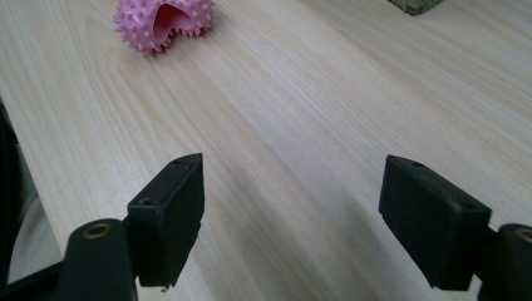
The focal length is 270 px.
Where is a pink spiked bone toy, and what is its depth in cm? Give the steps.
Position in the image: (147, 19)
Opposite edges: (117, 26), (210, 26)
Size in the image = 210 - 117 = 93 px
True size ≈ 5.1 cm
Distance = focal length * true size / size in the image = 270 * 5.1 / 93 = 14.8 cm
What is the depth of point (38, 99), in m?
0.164
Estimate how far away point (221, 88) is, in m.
0.154
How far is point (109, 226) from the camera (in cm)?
6.2
